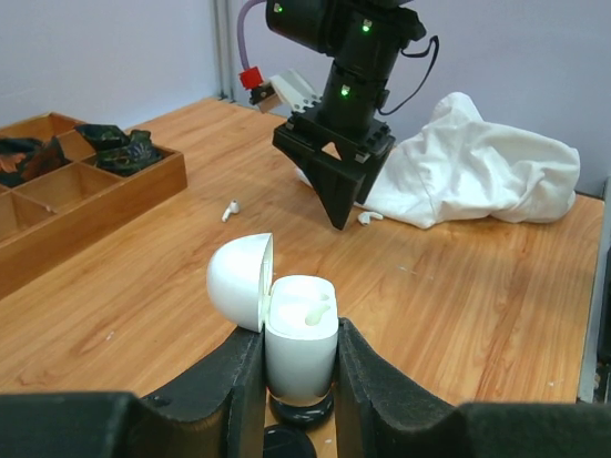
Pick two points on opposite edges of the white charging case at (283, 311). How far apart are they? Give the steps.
Real size: about 4.8 cm
Edge pixels: (237, 240), (331, 383)
Size in pixels = sqrt((331 - 237)^2 + (383 - 240)^2) = 171 px
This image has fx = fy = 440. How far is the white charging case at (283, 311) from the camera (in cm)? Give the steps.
Distance from the camera = focal length * real size / size in pixels = 440 * 4.8 / 171 = 12.4 cm
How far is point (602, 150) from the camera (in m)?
0.637
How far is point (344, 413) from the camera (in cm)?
10.0
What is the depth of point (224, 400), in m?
0.075
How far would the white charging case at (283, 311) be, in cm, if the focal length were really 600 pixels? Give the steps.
Distance from the camera = focal length * real size / size in pixels = 600 * 4.8 / 171 = 16.8 cm
